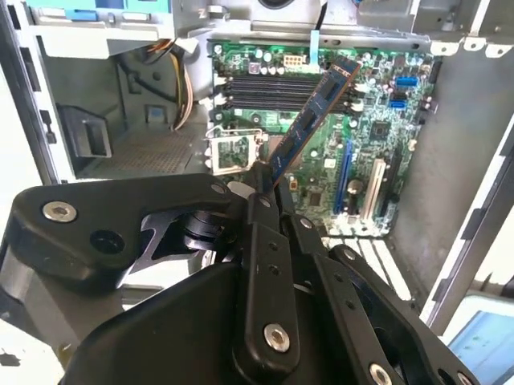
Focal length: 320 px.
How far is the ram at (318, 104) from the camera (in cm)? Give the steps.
Physical size ≈ 5.9 cm
Edges: (272, 174), (349, 59)
Size in pixels = √((349 − 272)² + (174 − 59)²) = 138 px
Distance from the camera = focal length × physical size ÷ size in pixels = 320 × 5.9 ÷ 138 = 13.7 cm
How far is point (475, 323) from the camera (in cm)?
51.4
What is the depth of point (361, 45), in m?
0.337
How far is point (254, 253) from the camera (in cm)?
8.4
